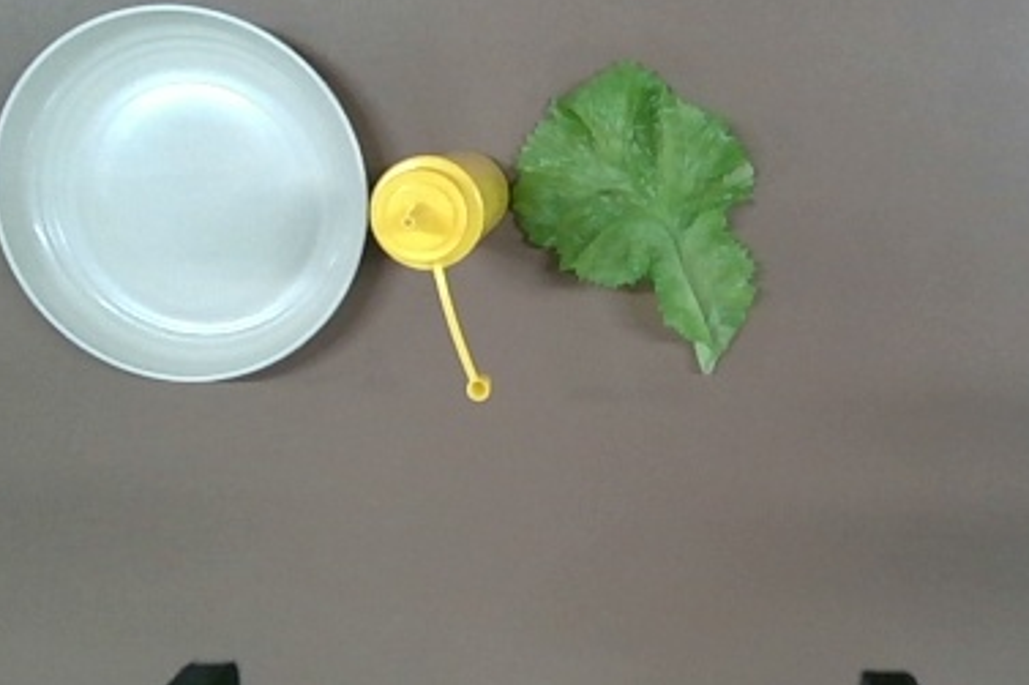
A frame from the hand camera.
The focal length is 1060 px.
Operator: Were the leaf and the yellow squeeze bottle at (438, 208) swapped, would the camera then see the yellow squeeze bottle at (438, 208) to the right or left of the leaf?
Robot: Right.
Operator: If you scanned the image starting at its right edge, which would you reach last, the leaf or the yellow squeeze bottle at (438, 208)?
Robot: The yellow squeeze bottle.
